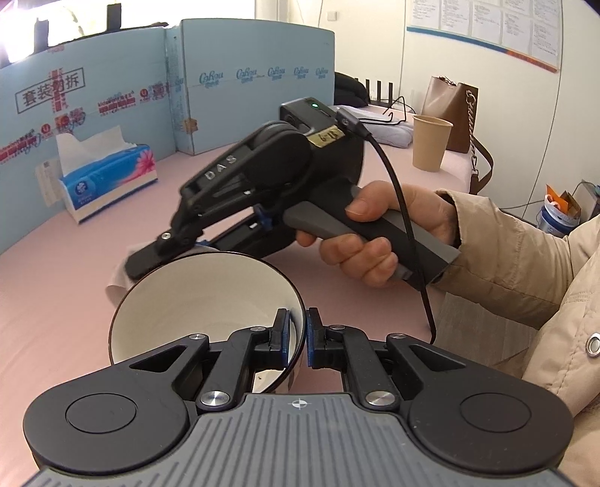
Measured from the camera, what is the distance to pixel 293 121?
20.8cm

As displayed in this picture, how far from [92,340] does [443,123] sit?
585 millimetres

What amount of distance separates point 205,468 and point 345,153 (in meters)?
0.198

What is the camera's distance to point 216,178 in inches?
5.97

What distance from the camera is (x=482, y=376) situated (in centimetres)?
6.1

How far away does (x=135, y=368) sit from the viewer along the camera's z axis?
7.1 centimetres

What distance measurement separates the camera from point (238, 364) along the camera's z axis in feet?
0.250

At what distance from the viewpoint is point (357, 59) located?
1757 millimetres

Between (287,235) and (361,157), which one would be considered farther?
(287,235)

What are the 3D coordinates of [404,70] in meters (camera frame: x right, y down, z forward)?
(0.768, -1.325, 1.625)

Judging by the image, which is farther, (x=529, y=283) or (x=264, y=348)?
(x=529, y=283)

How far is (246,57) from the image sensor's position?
46.3cm

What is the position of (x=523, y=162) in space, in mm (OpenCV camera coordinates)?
(1626, -653, 1471)

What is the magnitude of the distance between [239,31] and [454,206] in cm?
51.5

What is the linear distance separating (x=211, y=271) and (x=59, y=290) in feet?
0.650

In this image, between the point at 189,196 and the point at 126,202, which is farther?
the point at 126,202

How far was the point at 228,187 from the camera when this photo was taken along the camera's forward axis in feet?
0.528

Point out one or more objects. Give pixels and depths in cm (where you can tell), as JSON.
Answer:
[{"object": "brown bag", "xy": [456, 112], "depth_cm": 51.9}, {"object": "bowl", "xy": [195, 299], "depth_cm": 17.0}, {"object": "paper cup", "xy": [431, 142], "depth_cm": 41.8}, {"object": "pink table", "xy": [48, 318]}, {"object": "white tissue", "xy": [117, 279], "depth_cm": 16.4}, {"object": "blue tissue box", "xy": [108, 180], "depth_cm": 32.4}]
